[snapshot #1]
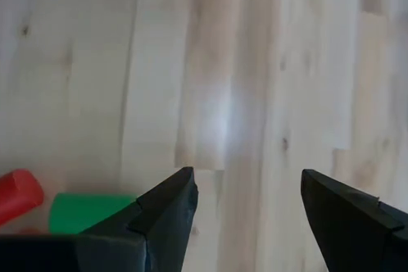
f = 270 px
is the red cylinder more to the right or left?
left

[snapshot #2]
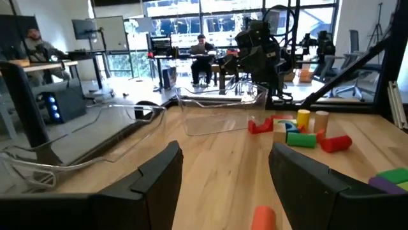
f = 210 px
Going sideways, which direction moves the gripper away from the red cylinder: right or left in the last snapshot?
left

